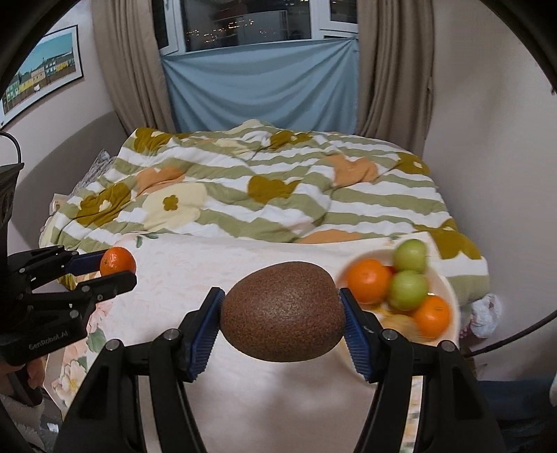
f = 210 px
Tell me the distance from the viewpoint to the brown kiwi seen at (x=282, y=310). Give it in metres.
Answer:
0.088
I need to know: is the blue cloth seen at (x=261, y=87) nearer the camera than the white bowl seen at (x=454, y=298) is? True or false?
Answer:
false
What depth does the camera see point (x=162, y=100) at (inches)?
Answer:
41.5
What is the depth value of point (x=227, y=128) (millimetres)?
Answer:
1376
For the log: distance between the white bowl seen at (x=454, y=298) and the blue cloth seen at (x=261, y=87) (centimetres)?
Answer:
145.8
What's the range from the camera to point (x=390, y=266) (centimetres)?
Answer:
27.7
